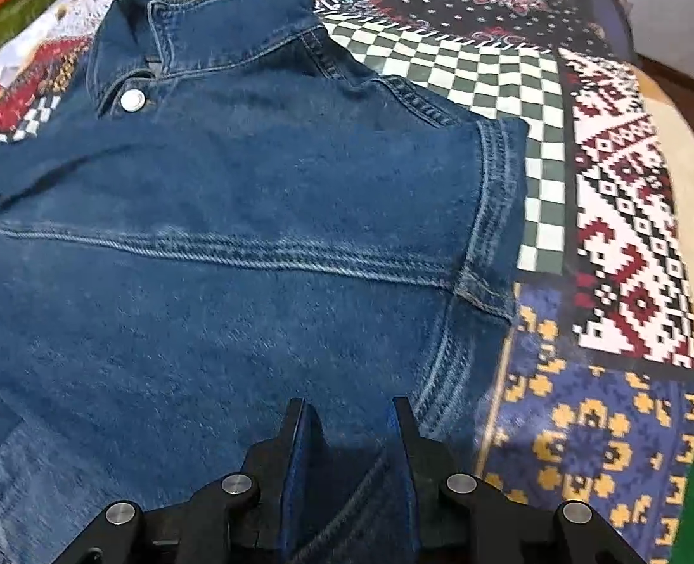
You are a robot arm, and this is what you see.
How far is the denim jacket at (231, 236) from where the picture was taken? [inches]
6.3 in

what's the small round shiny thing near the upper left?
A silver-colored button

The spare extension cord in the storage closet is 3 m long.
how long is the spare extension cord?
3 m

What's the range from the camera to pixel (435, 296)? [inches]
5.3 in

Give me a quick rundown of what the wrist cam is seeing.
A blue denim garment with a collar is laid out on a multicolored, patchwork-patterned fabric. The black gripper's two fingers reach in from the bottom of the frame, over the denim. The fabric's patterns include checks and blocky geometric motifs.

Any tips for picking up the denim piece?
Pinch a thick seam or folded edge and lift slowly so you don't grab the fabric underneath too.

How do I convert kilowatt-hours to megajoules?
Multiply the kilowatt-hours by 3.6 to get megajoules.

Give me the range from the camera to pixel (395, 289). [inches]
5.4 in

